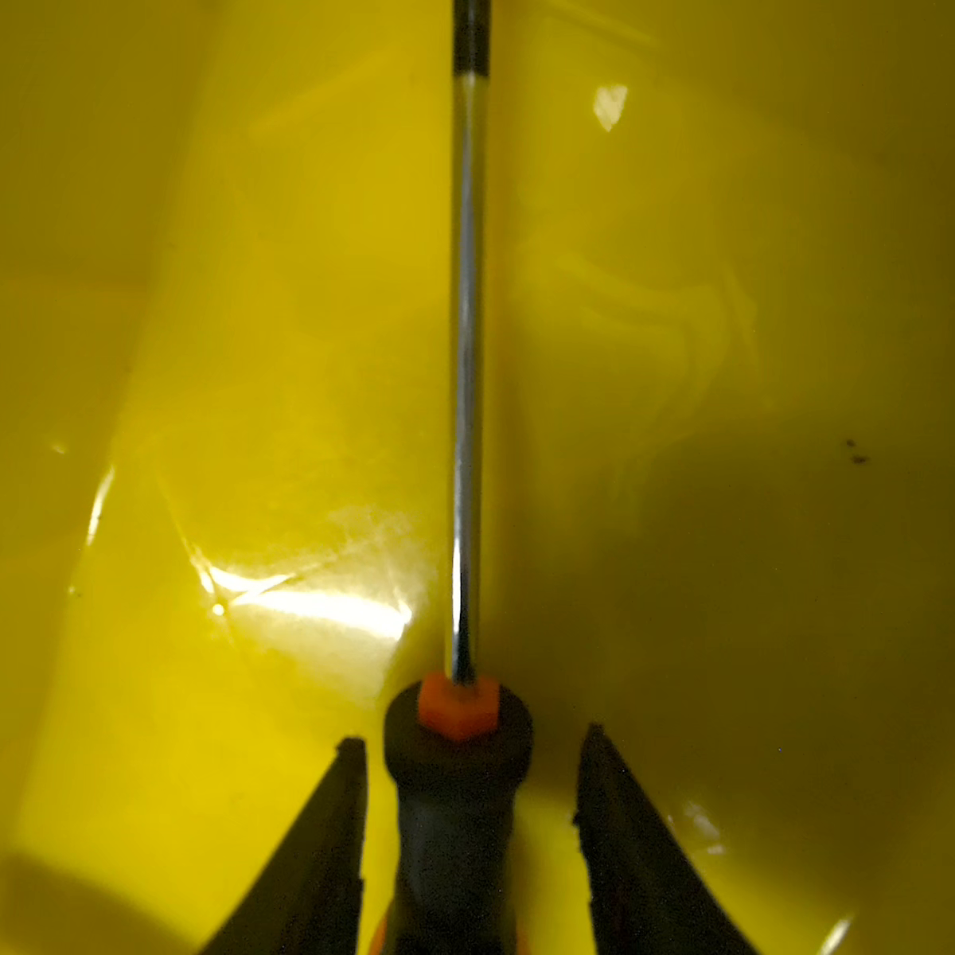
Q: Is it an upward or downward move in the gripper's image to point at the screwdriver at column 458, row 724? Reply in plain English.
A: Pointing the TCP at the screwdriver at column 458, row 724 means moving it in the image up.
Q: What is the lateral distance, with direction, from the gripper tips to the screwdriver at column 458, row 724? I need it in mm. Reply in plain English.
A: Measured left/right from the fingertips, the screwdriver at column 458, row 724 sits 3 mm left.
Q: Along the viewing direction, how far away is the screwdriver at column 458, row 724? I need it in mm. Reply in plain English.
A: Looking through the camera, the screwdriver at column 458, row 724 is about 86 mm away.
